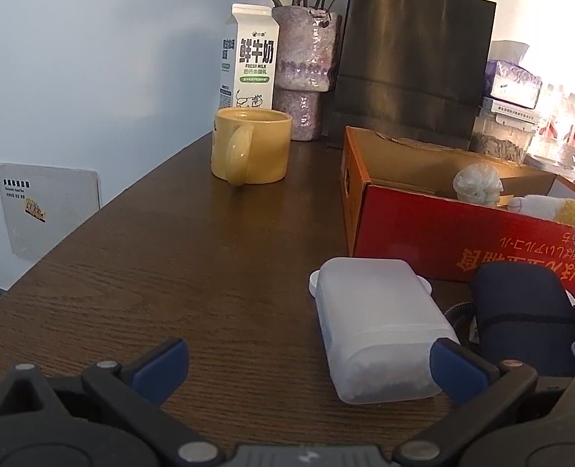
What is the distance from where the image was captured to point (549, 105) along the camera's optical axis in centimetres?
62.5

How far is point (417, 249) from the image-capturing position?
28.1cm

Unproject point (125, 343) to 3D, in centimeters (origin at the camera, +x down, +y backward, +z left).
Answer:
(6.3, -20.2, 9.6)

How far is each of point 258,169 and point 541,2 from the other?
27.88 inches

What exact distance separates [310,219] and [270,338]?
0.580ft

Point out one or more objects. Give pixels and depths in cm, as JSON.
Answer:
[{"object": "white milk carton", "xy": [250, 57], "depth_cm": 55.4}, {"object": "yellow ceramic mug", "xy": [251, 145], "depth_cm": 41.4}, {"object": "translucent white plastic container", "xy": [373, 321], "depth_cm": 18.1}]

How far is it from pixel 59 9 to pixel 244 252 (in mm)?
886

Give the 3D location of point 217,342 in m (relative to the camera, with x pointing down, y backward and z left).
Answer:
(0.063, -0.213, 0.041)

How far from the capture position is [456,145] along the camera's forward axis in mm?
616

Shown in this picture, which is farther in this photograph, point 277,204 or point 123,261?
point 277,204

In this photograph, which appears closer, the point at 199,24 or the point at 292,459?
the point at 292,459

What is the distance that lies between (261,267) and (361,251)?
0.078m

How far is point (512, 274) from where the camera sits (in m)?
0.224

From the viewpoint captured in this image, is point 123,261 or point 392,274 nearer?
point 392,274

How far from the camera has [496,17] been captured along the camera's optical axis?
1.942ft

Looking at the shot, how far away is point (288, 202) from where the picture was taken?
0.407 metres

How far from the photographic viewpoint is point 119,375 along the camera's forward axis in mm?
90

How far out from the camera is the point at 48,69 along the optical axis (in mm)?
770
